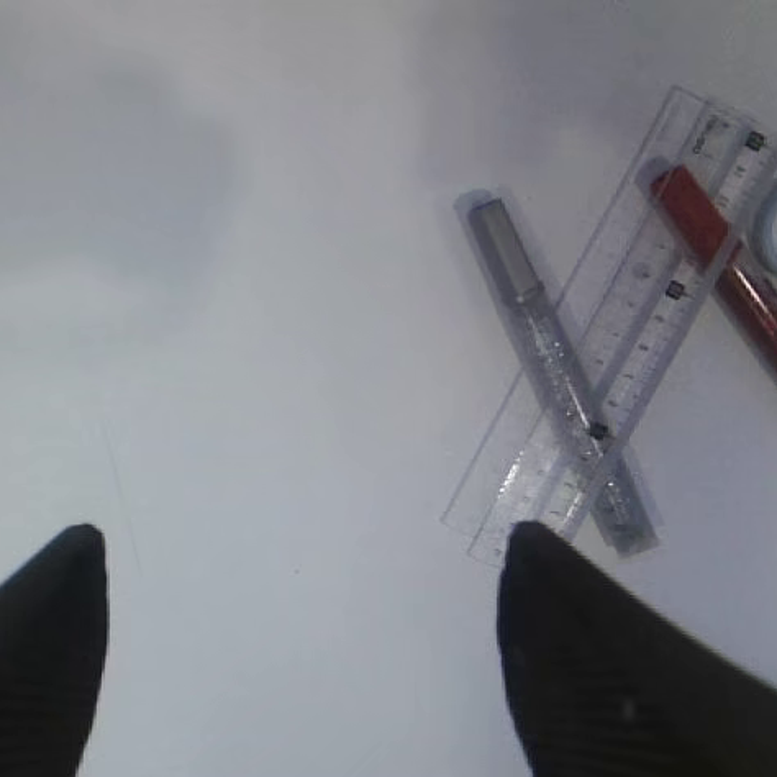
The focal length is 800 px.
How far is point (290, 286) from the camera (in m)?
0.26
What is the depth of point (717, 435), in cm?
27.7
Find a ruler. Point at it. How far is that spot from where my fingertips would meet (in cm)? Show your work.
Where the fingertips would meet: at (304, 579), depth ≈ 12.0 cm
Ruler: at (636, 294), depth ≈ 26.4 cm
Ahead = object depth - fingertip depth = 26.4 - 12.0 = 14.4 cm
Right of the fingertips ≈ 11.1 cm
Down from the fingertips ≈ -5.5 cm
Total distance = √(ahead² + right² + down²) = √(14.4² + 11.1² + (-5.5)²) = 19.0 cm
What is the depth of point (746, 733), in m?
0.07
